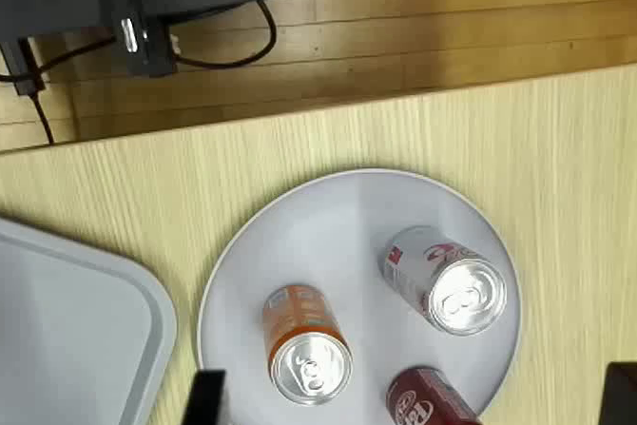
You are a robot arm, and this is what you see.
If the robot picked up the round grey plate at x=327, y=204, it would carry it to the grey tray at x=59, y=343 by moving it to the left in the frame.
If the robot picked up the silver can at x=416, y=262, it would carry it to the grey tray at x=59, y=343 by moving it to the left in the frame.
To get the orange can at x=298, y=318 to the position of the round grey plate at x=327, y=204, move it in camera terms 2.3 centimetres to the right, 8.6 centimetres up and 5.3 centimetres forward.
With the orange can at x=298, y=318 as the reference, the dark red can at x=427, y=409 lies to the right in the picture.
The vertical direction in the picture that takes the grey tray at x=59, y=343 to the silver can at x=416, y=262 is up.
